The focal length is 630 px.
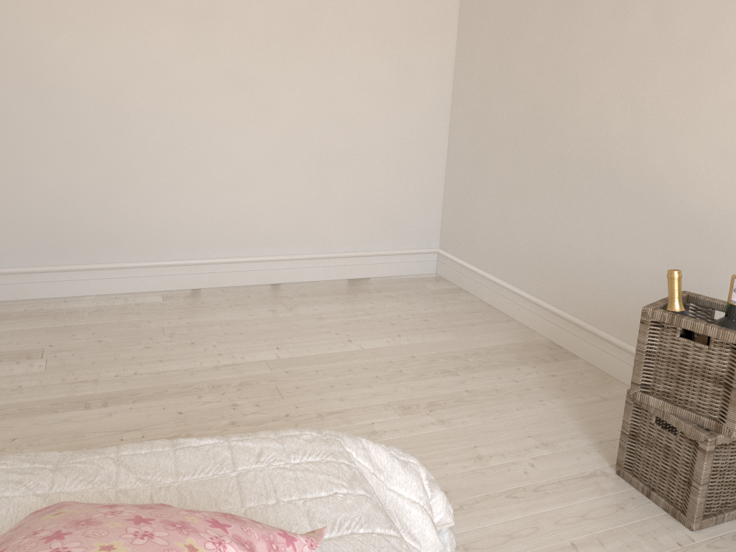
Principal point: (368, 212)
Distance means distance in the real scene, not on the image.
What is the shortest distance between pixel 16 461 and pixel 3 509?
129mm

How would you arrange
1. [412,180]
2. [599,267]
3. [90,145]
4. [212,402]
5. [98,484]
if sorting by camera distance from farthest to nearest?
[412,180] > [90,145] > [599,267] > [212,402] > [98,484]

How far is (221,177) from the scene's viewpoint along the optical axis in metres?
3.25

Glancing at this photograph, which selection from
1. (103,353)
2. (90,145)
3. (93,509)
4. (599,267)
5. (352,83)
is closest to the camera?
(93,509)

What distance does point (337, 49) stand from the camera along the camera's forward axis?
132 inches

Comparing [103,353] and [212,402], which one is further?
[103,353]

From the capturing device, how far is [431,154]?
12.1 ft

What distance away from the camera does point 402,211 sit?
3701mm

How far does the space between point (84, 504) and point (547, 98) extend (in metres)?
2.63

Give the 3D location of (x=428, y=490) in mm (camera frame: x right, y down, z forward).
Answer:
(115, 527, 1201)

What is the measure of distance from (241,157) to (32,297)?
1.19 metres

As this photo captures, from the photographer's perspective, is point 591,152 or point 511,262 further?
point 511,262

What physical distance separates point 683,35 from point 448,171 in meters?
1.67

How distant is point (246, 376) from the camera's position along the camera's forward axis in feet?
7.72

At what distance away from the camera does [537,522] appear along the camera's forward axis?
5.37ft

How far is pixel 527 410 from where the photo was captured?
2.23 m

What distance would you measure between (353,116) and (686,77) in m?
1.73

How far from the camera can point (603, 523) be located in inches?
65.0

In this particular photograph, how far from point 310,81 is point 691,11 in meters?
1.82

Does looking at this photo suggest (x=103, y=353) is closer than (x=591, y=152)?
Yes

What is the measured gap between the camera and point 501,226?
3.25 meters

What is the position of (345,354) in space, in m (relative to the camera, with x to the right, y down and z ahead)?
(-0.09, 0.58, 2.60)

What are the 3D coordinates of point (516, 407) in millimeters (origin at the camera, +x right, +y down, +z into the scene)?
(526, 691, 2246)
